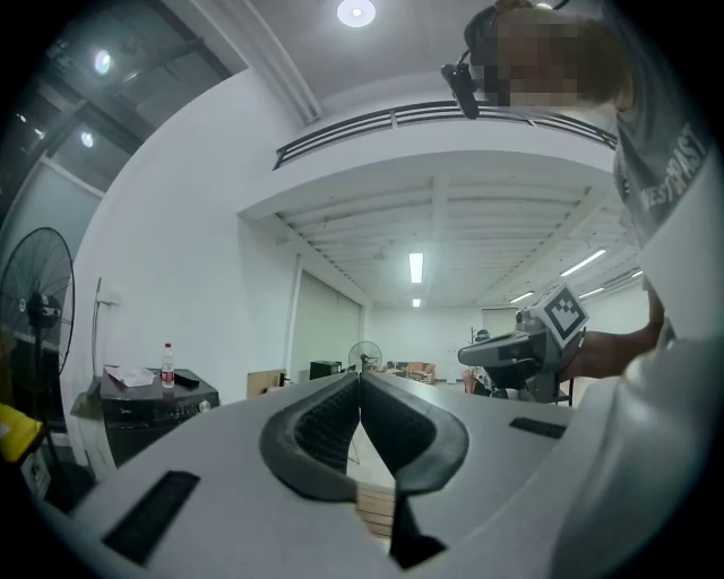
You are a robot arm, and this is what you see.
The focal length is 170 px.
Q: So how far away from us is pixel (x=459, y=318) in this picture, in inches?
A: Somewhere near 215.9 in.
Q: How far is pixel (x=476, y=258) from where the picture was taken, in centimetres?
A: Around 259.3 cm.
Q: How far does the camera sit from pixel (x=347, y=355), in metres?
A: It's 4.665 m away.
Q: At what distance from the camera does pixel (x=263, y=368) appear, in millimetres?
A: Estimated at 1799 mm.
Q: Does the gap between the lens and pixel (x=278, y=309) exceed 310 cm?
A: no
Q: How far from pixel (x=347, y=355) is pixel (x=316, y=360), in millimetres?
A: The distance is about 1682 mm.
